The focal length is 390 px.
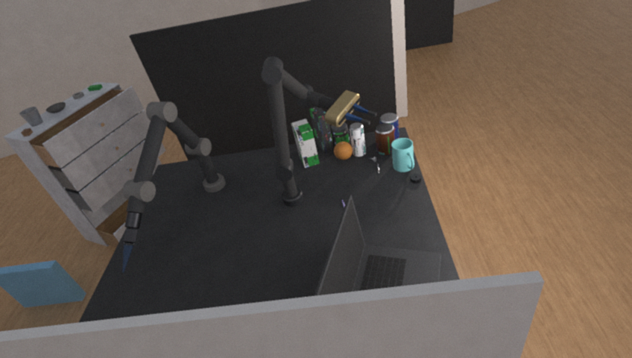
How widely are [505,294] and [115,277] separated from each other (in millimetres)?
1201

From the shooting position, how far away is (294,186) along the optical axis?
138.6cm

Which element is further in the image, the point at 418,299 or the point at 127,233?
the point at 127,233

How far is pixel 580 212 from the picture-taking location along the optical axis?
2.059 metres

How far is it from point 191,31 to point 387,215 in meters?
1.183

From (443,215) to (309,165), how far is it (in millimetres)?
1009

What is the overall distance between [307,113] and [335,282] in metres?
1.188

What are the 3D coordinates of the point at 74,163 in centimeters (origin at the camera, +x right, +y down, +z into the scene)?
(-130.5, -8.2, 210.5)

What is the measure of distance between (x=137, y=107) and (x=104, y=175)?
1.525ft

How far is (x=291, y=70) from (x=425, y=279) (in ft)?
3.861

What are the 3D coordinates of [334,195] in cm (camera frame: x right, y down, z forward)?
(6.7, 6.1, 142.5)

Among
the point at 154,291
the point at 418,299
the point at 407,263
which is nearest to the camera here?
the point at 418,299

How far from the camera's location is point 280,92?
1156 millimetres

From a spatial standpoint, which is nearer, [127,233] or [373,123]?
[127,233]

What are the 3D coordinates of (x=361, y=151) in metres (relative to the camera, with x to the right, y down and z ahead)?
(0.183, -0.112, 1.560)

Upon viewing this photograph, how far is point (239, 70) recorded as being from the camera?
183.9 centimetres

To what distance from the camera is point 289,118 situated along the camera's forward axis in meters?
2.006

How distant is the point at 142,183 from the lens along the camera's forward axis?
1.215 meters

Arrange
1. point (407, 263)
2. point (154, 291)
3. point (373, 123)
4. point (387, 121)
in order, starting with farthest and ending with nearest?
point (373, 123), point (387, 121), point (154, 291), point (407, 263)

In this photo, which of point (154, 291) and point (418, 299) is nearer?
point (418, 299)

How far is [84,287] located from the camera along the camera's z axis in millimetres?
2265

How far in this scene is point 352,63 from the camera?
182.2cm

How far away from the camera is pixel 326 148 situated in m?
1.623
